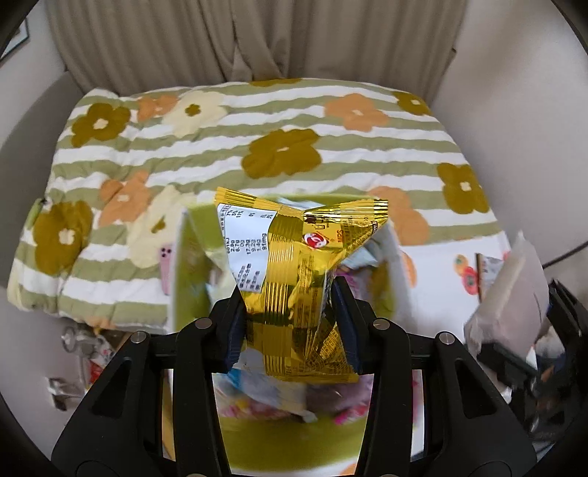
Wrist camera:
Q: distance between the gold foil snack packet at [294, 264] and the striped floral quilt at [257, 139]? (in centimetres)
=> The striped floral quilt at [257, 139] lies at a distance from the gold foil snack packet at [294, 264] of about 70.0 cm.
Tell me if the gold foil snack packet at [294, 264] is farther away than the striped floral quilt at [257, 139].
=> No
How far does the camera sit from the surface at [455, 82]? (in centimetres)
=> Along the camera's viewing axis, the surface at [455, 82] is 77.8 cm out.
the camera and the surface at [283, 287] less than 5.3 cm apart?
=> No
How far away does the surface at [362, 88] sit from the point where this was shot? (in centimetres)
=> Relative to the camera, the surface at [362, 88] sits at a depth of 88.1 cm.
